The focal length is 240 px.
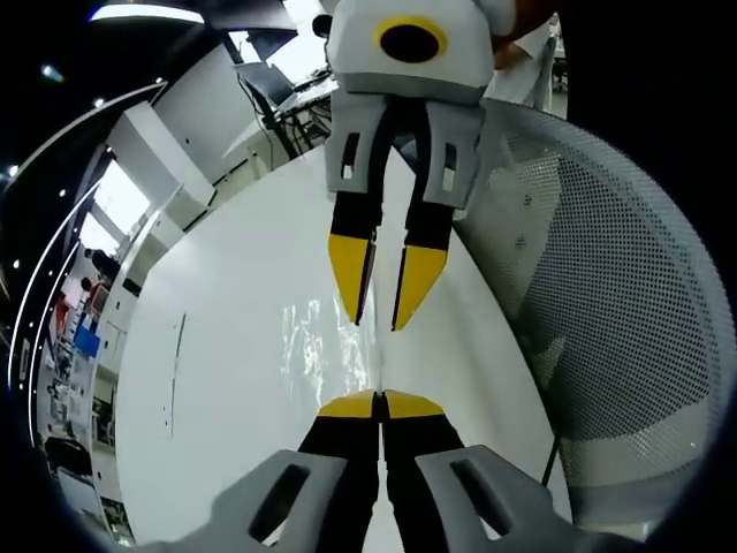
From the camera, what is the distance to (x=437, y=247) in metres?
0.121

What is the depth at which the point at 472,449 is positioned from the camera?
5.5cm

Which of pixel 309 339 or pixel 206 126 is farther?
pixel 206 126

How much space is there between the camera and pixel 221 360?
1.060ft

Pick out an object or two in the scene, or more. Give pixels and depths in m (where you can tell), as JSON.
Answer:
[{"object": "white mesh office chair", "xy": [612, 298]}, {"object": "white table", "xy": [220, 357], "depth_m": 0.328}, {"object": "clear plastic zip bag", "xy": [318, 347]}]

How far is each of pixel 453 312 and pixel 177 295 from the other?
68.3 centimetres

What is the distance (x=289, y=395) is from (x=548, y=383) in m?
0.287

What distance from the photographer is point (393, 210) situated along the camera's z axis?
0.366m

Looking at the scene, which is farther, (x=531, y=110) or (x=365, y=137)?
(x=531, y=110)

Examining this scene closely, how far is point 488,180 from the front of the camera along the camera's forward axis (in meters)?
0.240

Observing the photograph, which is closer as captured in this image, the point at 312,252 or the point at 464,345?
the point at 464,345

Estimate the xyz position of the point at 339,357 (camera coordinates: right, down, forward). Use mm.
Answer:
(-40, 91, 263)

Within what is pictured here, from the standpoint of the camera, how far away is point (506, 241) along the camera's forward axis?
238mm

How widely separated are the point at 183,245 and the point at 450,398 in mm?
965

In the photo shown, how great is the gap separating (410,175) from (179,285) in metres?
0.680

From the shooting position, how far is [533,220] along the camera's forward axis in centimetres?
19.6

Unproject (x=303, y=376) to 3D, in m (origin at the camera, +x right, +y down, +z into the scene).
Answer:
(-0.085, 0.117, 0.264)

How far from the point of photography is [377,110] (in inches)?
4.26
